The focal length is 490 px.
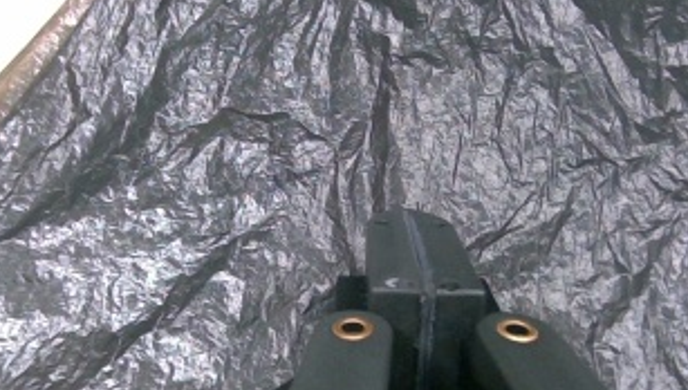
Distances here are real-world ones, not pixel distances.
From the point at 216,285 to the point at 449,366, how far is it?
0.07 metres

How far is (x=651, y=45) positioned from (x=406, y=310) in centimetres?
12.6

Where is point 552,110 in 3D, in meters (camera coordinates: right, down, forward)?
(0.061, -0.024, 0.141)

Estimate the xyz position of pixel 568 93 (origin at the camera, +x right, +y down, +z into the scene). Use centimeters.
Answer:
(6.6, -3.0, 14.3)

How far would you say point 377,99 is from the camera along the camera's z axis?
141 mm

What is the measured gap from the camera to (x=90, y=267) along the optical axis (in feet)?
0.40

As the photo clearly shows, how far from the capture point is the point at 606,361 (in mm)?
118

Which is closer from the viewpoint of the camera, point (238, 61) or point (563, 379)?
point (563, 379)

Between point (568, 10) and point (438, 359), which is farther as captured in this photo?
point (568, 10)

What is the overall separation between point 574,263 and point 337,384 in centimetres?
9.0

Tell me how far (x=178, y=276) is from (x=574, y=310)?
101 mm

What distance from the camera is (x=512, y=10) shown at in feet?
0.49

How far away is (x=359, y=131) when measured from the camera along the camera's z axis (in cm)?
13.8

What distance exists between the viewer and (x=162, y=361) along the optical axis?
0.11 meters

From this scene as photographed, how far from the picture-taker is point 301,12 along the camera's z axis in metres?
0.15

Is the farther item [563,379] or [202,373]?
[202,373]

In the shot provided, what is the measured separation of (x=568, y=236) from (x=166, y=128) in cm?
11.3

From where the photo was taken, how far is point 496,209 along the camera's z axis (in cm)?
13.2

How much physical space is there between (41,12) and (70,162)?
0.169ft

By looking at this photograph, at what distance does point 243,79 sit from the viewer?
141 mm

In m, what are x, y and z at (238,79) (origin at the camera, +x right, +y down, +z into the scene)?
(-0.030, -0.033, 0.141)
